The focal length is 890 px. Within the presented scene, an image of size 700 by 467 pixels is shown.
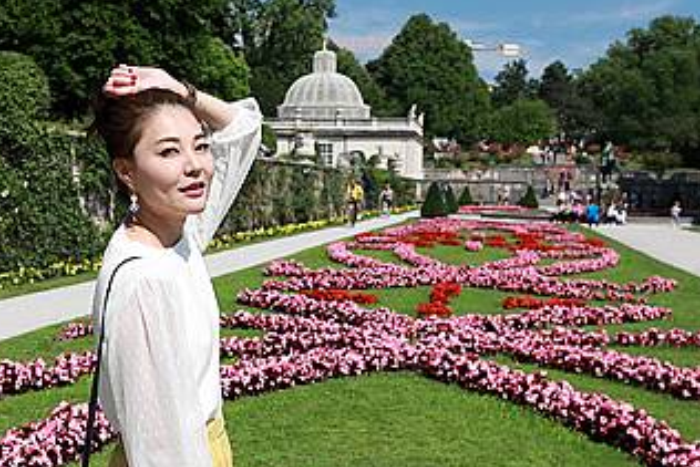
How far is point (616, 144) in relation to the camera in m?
80.8

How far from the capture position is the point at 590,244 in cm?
2118

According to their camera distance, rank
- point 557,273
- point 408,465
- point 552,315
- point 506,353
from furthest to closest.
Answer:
point 557,273, point 552,315, point 506,353, point 408,465

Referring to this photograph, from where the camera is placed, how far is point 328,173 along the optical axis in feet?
116

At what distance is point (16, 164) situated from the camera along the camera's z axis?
13766mm

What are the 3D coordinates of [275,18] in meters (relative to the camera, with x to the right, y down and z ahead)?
(-5.56, -15.76, 66.82)

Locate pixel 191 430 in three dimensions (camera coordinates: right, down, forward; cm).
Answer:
(-31, 39, 172)

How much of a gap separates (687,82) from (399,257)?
6958 centimetres

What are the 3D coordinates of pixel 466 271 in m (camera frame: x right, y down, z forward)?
(1.80, 0.60, 14.19)

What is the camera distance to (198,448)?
1.73 metres

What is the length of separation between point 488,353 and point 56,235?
9102 millimetres

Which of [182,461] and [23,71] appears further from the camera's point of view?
[23,71]

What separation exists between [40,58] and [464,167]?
162 feet

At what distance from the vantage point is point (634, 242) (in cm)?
2555

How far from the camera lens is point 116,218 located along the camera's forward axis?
1707cm

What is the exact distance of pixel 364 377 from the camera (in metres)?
7.13

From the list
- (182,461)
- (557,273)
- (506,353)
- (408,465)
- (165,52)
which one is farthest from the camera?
(165,52)

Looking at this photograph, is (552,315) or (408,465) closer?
(408,465)

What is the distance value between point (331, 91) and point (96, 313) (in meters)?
65.0

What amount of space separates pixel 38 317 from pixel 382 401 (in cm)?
526

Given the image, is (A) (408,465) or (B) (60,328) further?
(B) (60,328)

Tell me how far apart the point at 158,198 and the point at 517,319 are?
7.98m

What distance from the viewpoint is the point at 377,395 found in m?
6.58
